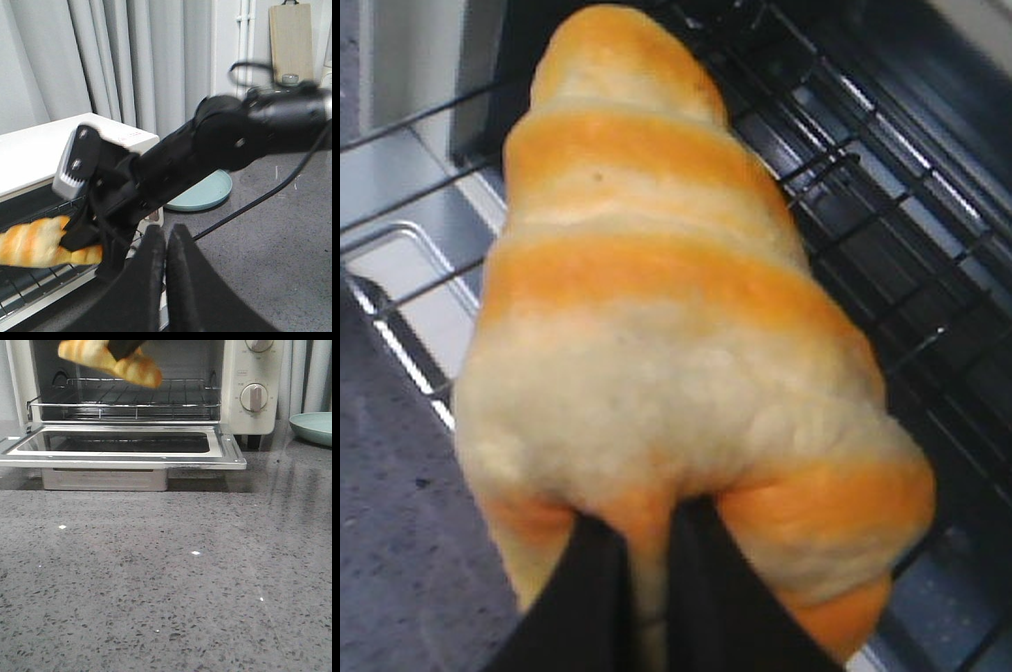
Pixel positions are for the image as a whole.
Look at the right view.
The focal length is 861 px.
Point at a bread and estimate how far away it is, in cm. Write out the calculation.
Position in the image: (667, 343)
Endpoints: (468, 483), (814, 282)
Size in pixels = √((814 − 468)² + (483 − 282)²) = 400 px
Real size ≈ 5.4 cm
Depth = focal length × real size / size in pixels = 861 × 5.4 / 400 = 11.6 cm
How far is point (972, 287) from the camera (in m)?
0.31
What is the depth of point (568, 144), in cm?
12.7
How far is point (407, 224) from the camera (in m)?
0.25
